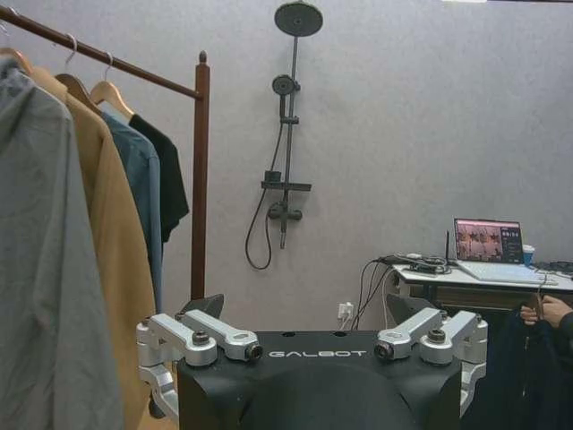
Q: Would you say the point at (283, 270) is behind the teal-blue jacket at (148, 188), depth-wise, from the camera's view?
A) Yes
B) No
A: A) Yes
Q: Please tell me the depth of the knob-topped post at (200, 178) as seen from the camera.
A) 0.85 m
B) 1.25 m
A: B) 1.25 m
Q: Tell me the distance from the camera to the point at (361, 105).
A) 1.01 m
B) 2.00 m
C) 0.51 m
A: B) 2.00 m
